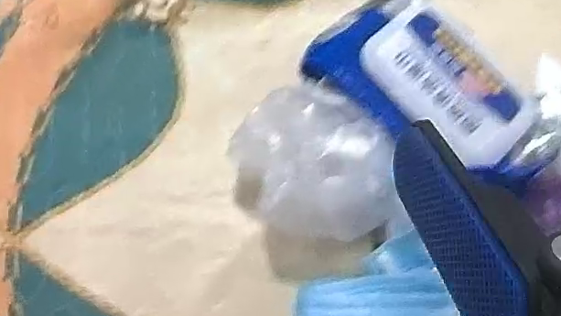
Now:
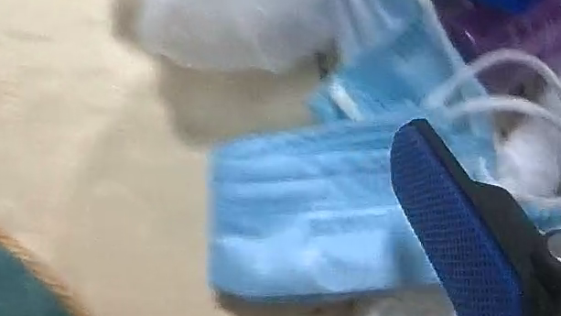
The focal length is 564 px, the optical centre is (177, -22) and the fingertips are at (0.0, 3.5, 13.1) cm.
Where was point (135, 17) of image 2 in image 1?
[255, 197]
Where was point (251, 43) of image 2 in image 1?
[330, 221]
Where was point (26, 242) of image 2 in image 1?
out of view
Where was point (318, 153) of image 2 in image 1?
[366, 293]
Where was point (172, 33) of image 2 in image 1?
[279, 211]
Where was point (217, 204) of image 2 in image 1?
out of view
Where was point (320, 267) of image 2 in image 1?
out of view
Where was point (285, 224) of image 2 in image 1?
out of view
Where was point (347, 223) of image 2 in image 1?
out of view
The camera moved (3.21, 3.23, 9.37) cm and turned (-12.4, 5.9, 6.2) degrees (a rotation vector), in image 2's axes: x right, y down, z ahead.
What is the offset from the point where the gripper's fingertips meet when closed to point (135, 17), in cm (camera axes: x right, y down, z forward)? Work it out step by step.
In image 1: (255, 197)
Lens distortion: too large to triangulate
Depth by eye: about 20.5 cm
Right of the camera = (x - centre x) * depth / focal length = (135 - 177) * 20.5 / 564 = -1.5 cm
Down from the camera = (y - centre y) * depth / focal length = (17 - (-22)) * 20.5 / 564 = 1.4 cm
Offset = (right, down, depth) - fingertips = (-1.5, 1.4, 20.5) - (0.0, 3.5, 13.1) = (-1.5, -2.1, 7.4) cm
Would the fingertips close on that exact spot? no
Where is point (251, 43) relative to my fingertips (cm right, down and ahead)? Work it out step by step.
In image 1: (330, 221)
Lens distortion: too large to triangulate
Depth by eye: about 16.9 cm
Right of the camera = (x - centre x) * depth / focal length = (251 - 177) * 16.9 / 564 = 2.2 cm
Down from the camera = (y - centre y) * depth / focal length = (43 - (-22)) * 16.9 / 564 = 1.9 cm
Offset = (right, down, depth) - fingertips = (2.2, 1.9, 16.9) - (0.0, 3.5, 13.1) = (2.2, -1.6, 3.8) cm
Would the fingertips close on that exact spot? no
